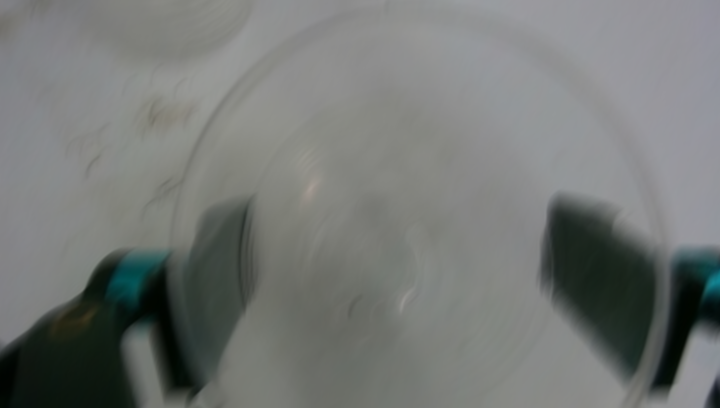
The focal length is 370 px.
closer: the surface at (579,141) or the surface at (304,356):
surface at (304,356)
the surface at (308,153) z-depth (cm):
14.7
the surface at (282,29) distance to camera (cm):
15.6
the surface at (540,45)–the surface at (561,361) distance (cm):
13.4
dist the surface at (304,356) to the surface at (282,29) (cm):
13.1
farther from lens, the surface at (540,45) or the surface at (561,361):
surface at (540,45)
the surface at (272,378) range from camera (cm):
12.9
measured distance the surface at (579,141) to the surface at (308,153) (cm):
11.6
